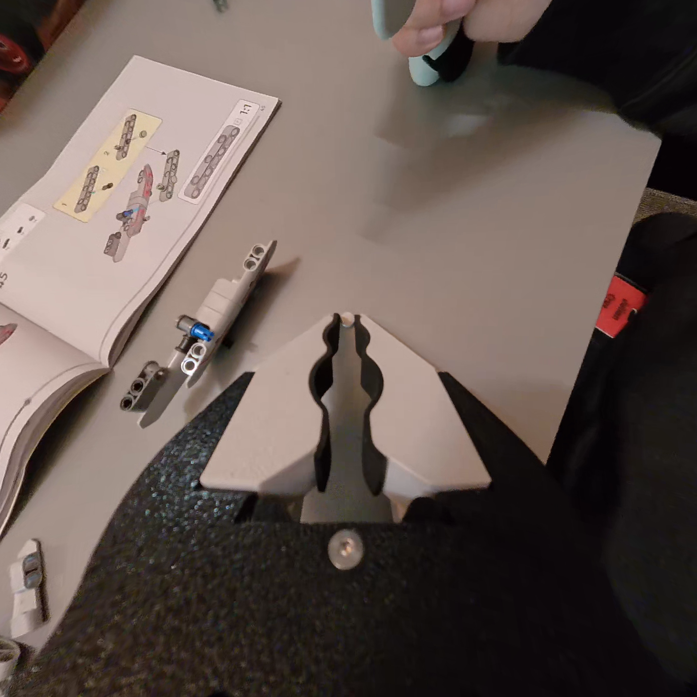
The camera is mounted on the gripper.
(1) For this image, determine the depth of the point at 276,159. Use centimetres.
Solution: 18.3 cm
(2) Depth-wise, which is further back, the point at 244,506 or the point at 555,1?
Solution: The point at 555,1
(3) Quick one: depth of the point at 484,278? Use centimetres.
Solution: 15.2 cm
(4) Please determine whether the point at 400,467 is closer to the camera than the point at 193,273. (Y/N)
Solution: Y
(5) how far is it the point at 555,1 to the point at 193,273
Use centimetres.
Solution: 22.0 cm
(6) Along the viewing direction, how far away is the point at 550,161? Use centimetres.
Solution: 16.1 cm
